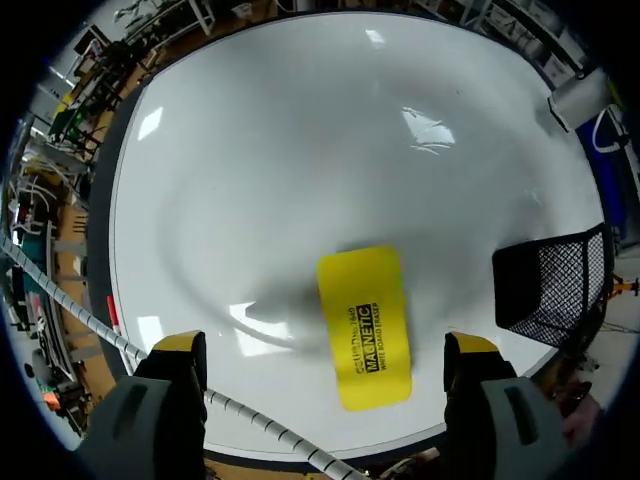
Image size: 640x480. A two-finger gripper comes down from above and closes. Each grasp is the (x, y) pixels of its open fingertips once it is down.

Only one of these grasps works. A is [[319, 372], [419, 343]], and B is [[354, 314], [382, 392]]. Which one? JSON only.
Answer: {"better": "A", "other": "finger_hits_object"}

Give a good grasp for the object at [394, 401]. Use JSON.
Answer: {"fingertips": [[315, 339], [414, 318]]}

